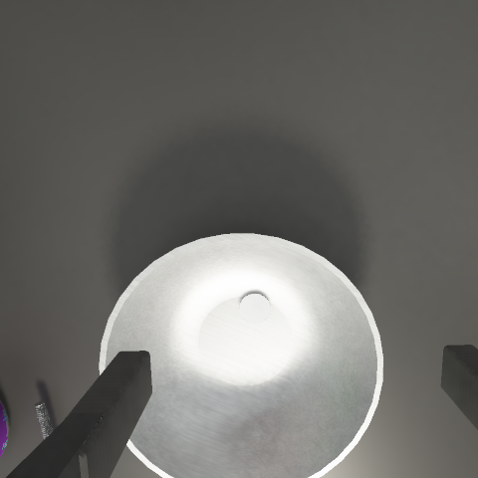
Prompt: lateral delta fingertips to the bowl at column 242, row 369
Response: 2.2 cm left

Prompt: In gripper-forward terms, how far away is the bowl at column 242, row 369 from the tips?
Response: Around 11.0 cm

